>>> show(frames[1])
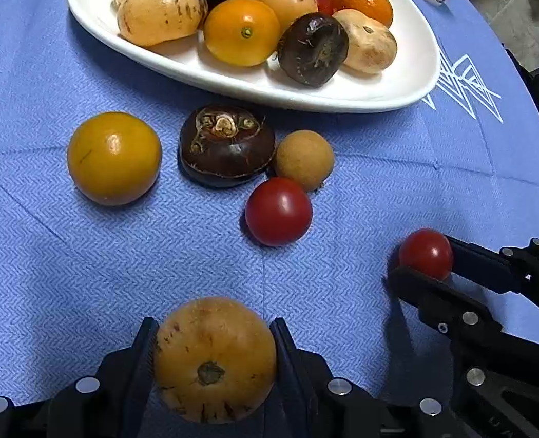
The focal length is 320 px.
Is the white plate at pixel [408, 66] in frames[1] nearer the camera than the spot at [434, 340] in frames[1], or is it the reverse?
spot at [434, 340] in frames[1]
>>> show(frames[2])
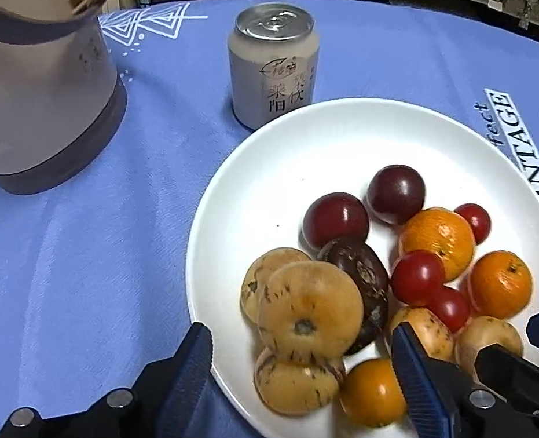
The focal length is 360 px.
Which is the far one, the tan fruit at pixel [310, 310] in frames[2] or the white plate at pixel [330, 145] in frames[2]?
white plate
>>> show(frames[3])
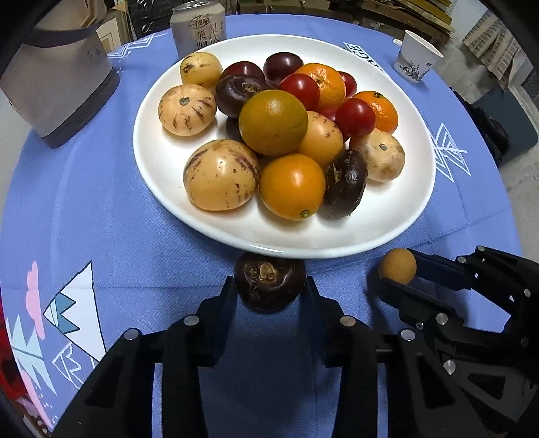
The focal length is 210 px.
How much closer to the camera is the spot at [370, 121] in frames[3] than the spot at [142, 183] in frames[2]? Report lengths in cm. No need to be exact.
15
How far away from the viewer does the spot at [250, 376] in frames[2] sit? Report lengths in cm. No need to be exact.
18
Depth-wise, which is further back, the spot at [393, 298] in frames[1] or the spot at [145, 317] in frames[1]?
spot at [393, 298] in frames[1]
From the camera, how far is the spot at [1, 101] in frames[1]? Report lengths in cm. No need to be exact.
12
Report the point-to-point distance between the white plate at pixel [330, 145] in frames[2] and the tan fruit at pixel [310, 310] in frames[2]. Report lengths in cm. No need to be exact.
15
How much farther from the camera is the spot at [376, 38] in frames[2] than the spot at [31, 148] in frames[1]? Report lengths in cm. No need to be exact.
23
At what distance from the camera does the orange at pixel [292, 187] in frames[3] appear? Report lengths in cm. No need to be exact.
10
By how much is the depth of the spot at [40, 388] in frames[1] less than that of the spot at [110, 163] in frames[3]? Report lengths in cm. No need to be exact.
5
